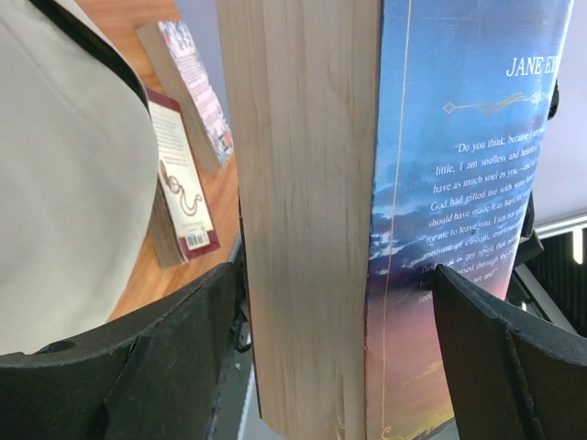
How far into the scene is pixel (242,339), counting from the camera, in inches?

20.4 inches

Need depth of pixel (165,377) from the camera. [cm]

9.0 centimeters

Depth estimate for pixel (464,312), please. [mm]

105 millimeters

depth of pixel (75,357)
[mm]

66 millimeters

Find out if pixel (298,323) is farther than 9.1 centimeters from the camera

yes

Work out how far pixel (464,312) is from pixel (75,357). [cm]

9.0 centimeters

